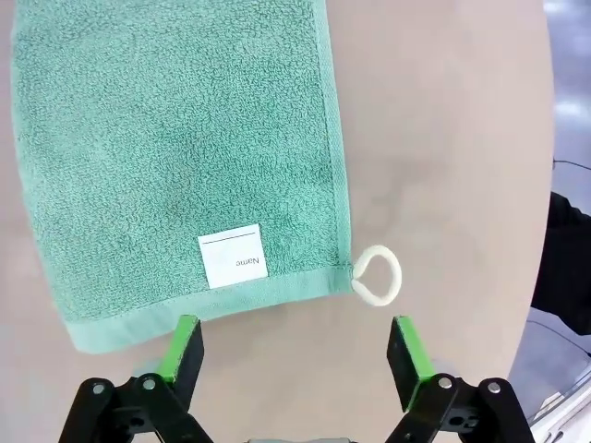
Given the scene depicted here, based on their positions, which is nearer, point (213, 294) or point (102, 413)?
point (102, 413)

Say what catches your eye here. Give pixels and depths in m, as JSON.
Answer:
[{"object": "white name label", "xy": [232, 256], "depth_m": 0.177}]

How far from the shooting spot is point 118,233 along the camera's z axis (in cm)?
15.9

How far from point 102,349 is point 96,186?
0.10 metres

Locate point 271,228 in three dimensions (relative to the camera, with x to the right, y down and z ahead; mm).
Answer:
(-14, 0, 178)

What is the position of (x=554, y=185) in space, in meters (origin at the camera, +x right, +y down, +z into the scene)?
(1.368, -0.226, 1.397)

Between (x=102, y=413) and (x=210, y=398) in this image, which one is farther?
(x=210, y=398)

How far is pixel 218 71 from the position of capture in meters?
0.15

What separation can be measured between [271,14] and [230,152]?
76mm

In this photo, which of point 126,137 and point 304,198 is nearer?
point 126,137

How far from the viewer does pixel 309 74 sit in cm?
16.0

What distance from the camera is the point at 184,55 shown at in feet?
0.47

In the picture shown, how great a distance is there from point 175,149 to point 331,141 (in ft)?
0.26

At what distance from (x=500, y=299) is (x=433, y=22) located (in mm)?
219

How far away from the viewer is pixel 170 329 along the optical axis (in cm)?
18.1

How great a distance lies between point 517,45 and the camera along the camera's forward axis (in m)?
0.18

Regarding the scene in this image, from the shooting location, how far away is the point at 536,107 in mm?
201

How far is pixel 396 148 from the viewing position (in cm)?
18.2
